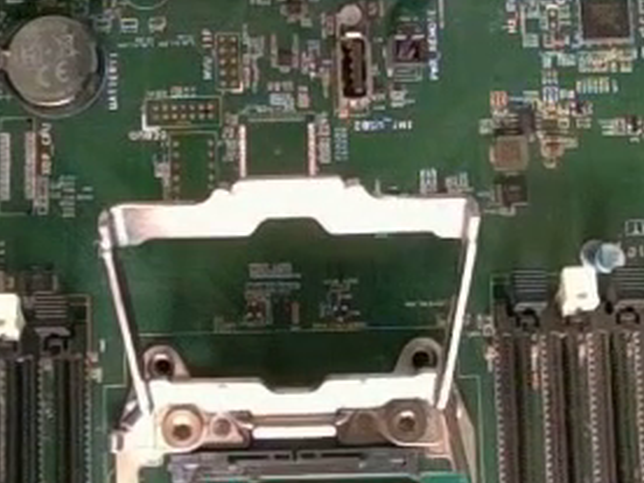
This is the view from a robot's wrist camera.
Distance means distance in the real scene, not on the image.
(1) How distant is the point at (439, 94) from the point at (29, 208)?
Solution: 3.7 in
(2) Distance of the point at (29, 208) from camera < 5 in? Yes or no?
Solution: no
(3) Estimate the true distance between the point at (192, 164) and the point at (152, 460).
Solution: 2.5 in
(4) What is the direct line distance between the point at (141, 94) and the point at (108, 141)?
Solution: 0.5 in
(5) I want to know how far the point at (141, 94) is from the camera.
Solution: 7.9 in
(6) Tell me the distance from the camera to the point at (152, 460).
Solution: 7.7 in
